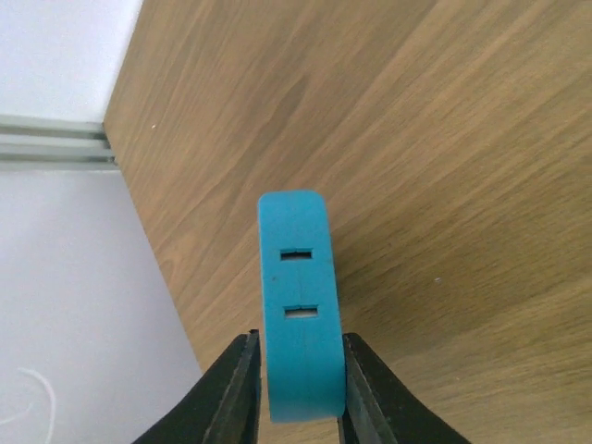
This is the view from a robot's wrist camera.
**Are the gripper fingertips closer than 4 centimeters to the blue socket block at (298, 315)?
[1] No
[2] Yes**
2

